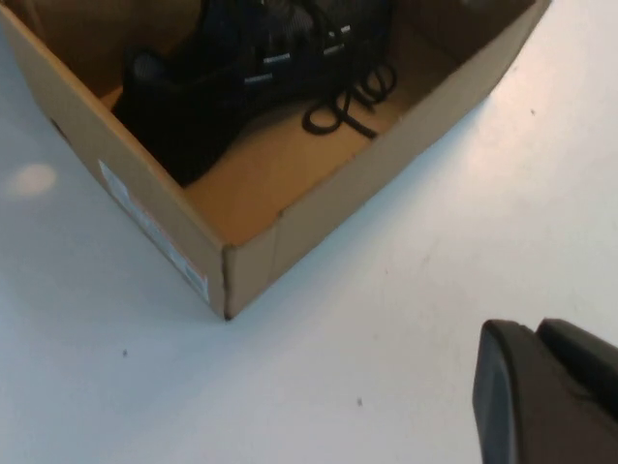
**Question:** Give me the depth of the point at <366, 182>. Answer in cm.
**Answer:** It's roughly 40.4 cm from the lens.

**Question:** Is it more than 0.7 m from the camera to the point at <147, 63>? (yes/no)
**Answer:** No

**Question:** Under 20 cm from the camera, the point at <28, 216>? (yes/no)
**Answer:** No

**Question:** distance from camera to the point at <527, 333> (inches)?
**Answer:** Estimated at 4.1 in.

